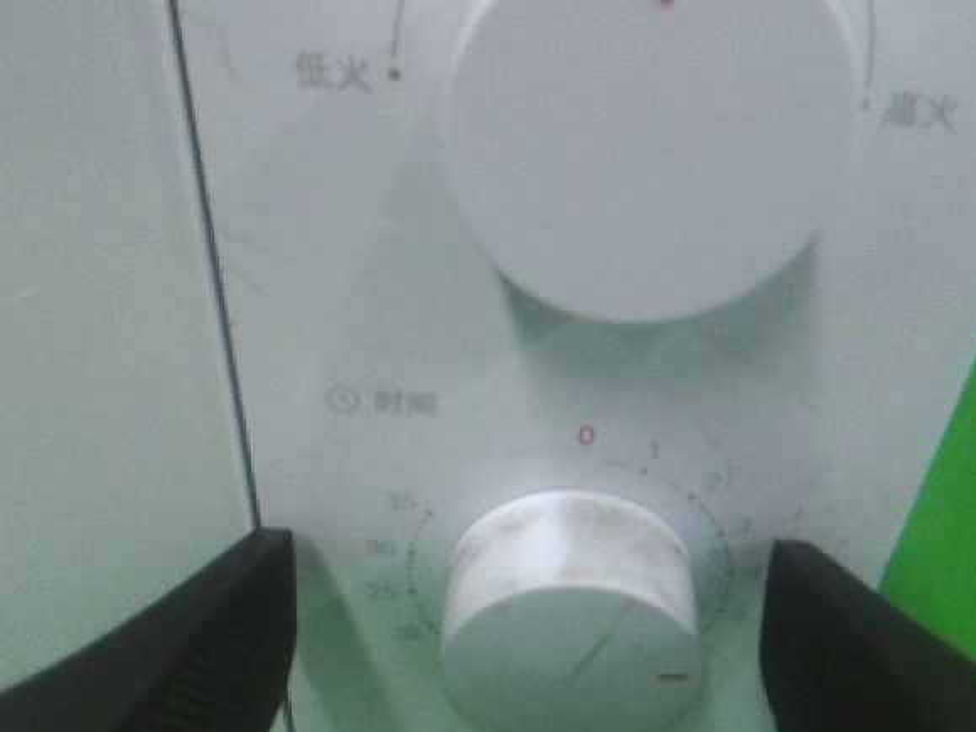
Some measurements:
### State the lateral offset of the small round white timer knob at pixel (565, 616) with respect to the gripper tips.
For the small round white timer knob at pixel (565, 616): 3 mm to the right.

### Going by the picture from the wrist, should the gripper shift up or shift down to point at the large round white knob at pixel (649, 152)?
Up.

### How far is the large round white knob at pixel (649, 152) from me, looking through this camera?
Roughly 76 mm from the viewpoint.

